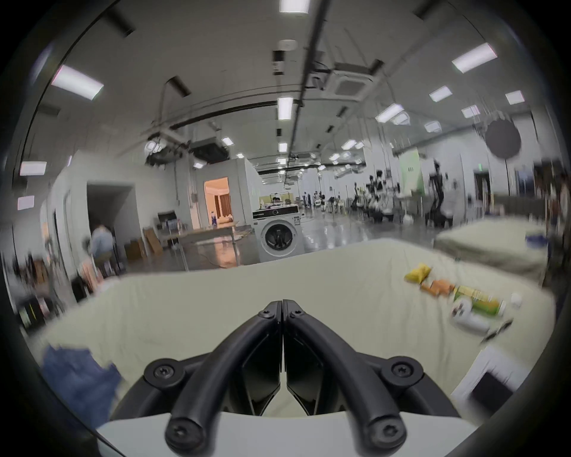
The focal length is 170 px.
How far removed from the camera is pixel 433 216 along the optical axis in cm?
277.9

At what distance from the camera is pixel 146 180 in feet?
14.356

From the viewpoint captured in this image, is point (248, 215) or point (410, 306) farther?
point (248, 215)

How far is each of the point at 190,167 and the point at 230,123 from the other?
2907 millimetres

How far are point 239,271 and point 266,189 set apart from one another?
753.4 centimetres

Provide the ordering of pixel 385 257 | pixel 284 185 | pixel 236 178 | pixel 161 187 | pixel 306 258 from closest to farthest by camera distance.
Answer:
pixel 385 257 < pixel 306 258 < pixel 161 187 < pixel 236 178 < pixel 284 185

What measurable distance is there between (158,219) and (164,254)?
61.10 inches

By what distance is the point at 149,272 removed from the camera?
2673 millimetres

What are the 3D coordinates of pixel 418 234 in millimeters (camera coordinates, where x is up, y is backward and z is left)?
(-110, -2655, -2609)

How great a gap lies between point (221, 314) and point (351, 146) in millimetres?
8808

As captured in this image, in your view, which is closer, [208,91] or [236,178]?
[208,91]

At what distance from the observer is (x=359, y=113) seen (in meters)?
5.704

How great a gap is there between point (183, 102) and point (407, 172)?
8.011 meters

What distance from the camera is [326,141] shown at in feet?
27.306

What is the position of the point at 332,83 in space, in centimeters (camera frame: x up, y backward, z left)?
(291.1, -247.9, -94.8)

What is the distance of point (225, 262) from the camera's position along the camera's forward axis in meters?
2.942

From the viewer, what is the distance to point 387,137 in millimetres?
5686

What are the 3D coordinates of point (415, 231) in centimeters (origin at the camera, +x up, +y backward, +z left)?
(-4.9, -291.6, -275.9)

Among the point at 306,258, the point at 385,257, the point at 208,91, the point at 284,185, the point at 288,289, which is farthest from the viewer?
the point at 284,185

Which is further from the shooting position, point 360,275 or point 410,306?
point 360,275

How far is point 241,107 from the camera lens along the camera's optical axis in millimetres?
3782

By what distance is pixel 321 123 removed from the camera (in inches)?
300.77

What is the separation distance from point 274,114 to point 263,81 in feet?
8.465
